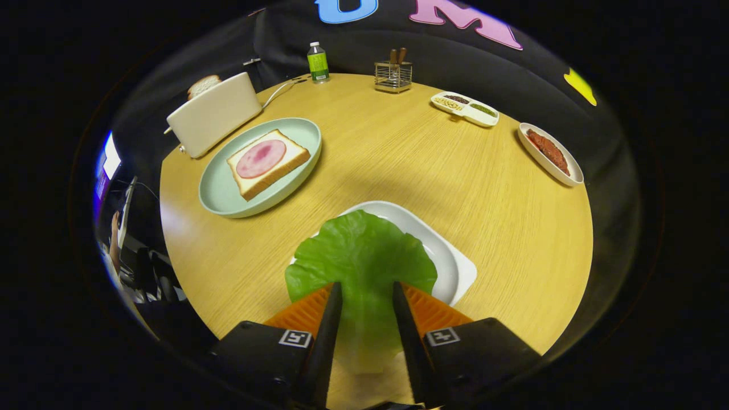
Input: The spot at pixel column 326, row 313 is how far from the spot at pixel column 285, row 181 (millimetres)?
Output: About 194 mm
Input: How far would I have to move to get from the spot at pixel column 249, row 203 to the spot at pixel column 421, row 338 in a straight line (millimetres)?
Output: About 245 mm
Input: Identify whichever of the spot at pixel column 318, row 128 and the spot at pixel column 315, row 258 lies farther from the camera.
Output: The spot at pixel column 318, row 128
